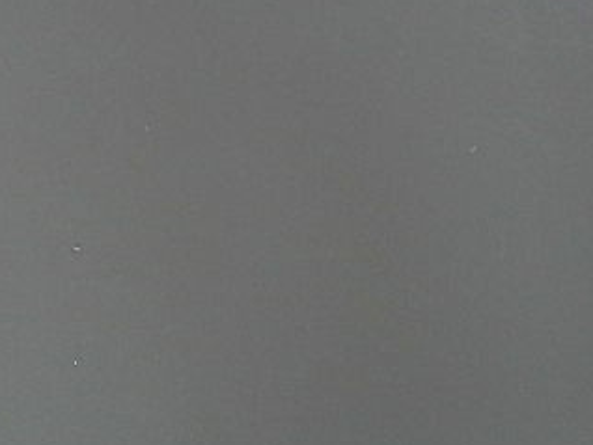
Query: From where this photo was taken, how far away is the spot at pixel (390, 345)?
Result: Around 37.7 centimeters.
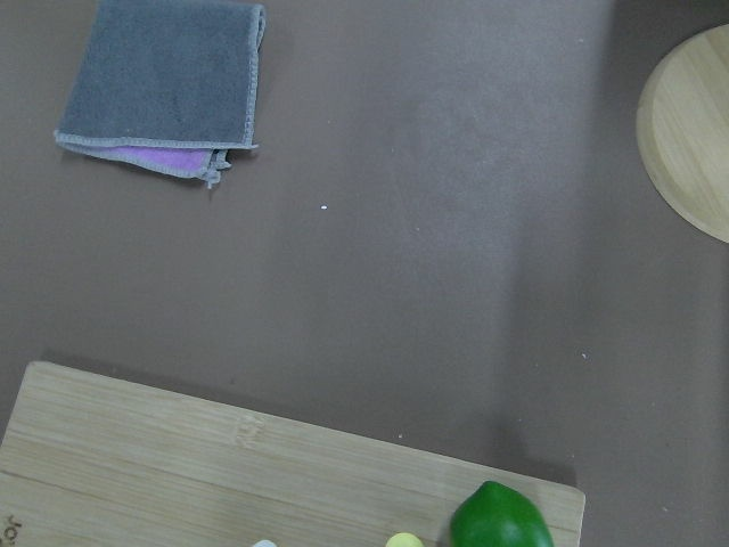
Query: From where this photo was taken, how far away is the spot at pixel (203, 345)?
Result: Around 32.9 centimeters.
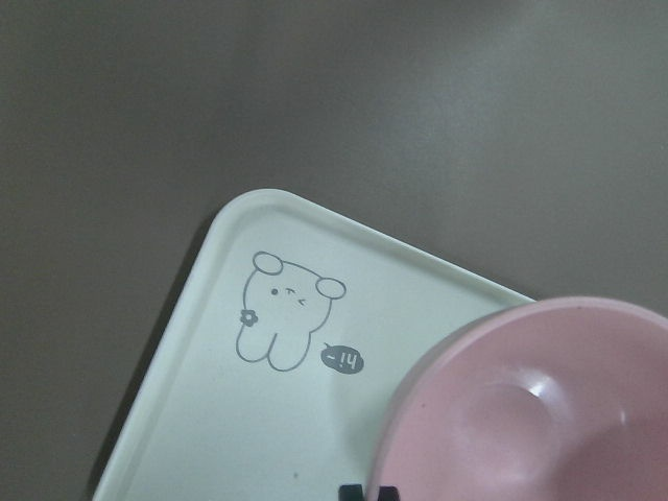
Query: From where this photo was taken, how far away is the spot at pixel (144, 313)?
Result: Around 26.6 centimeters.
